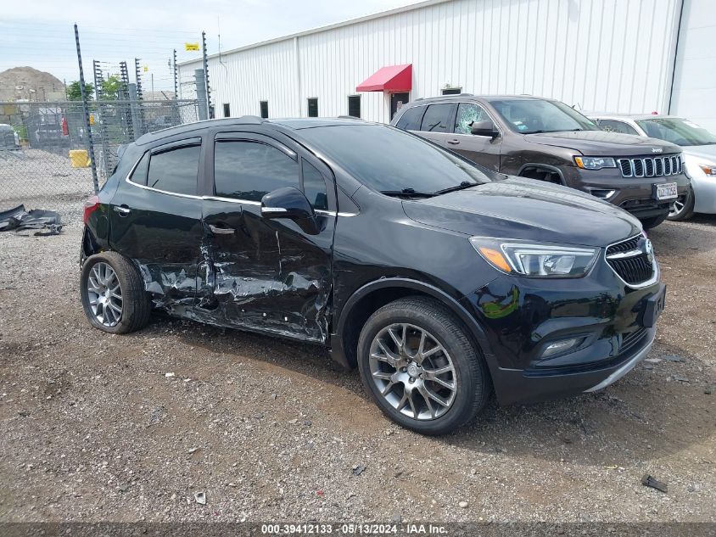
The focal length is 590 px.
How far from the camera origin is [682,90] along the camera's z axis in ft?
41.6

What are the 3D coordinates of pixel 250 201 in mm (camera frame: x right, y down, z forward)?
(-703, -439, 3899)

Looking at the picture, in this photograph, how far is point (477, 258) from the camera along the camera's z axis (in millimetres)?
3002

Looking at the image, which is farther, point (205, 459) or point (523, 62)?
point (523, 62)

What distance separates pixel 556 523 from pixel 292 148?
258 centimetres

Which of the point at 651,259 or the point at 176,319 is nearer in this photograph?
the point at 651,259

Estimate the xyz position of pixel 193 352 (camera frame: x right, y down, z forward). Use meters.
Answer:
(-1.25, 0.64, 4.54)

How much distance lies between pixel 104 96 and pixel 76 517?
21.1 m

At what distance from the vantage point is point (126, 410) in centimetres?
369

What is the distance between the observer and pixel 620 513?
8.70ft

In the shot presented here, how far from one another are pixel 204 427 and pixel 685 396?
2.95 meters

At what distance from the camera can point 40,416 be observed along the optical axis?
144 inches

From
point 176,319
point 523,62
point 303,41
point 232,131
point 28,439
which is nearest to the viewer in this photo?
point 28,439

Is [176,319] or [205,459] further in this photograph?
[176,319]

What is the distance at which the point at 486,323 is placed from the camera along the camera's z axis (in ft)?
9.70

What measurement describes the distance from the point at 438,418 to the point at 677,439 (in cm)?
131

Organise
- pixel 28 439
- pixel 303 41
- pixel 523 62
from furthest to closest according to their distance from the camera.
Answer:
pixel 303 41 → pixel 523 62 → pixel 28 439

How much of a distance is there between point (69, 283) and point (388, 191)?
4.42 metres

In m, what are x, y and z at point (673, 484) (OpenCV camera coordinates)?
(1.50, 1.03, 2.84)

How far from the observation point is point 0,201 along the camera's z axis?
12.4 meters

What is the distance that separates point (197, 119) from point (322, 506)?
1134 centimetres

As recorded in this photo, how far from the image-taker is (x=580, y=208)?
11.6 feet

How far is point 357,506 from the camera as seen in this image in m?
2.76
